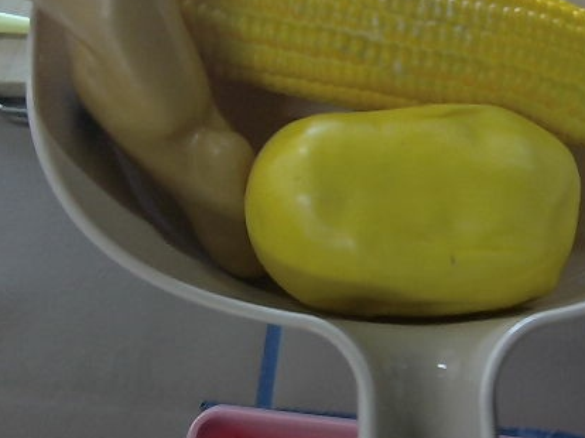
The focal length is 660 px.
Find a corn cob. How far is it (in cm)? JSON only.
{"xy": [407, 26], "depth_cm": 17.3}
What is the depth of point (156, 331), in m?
0.432
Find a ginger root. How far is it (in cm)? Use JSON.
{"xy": [139, 65], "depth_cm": 15.7}
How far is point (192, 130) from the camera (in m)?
0.172
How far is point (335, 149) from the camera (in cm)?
16.1
